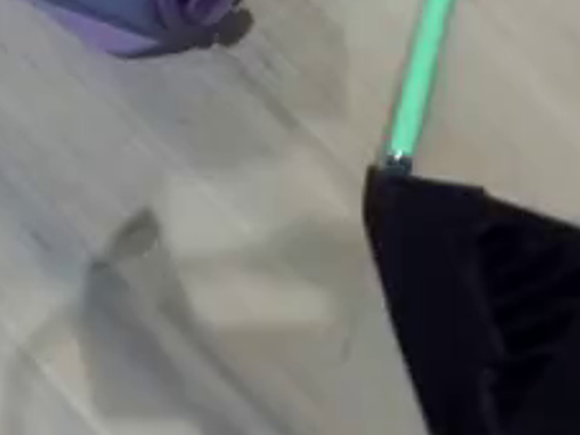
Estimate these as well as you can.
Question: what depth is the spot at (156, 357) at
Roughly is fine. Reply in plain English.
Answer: Relative to the camera, the spot at (156, 357) sits at a depth of 392 millimetres.

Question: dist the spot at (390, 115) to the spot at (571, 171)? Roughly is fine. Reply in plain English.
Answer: The vector from the spot at (390, 115) to the spot at (571, 171) has a length of 73 millimetres.

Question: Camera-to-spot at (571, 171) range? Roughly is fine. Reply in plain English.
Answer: The spot at (571, 171) lies at roughly 390 millimetres from the camera.

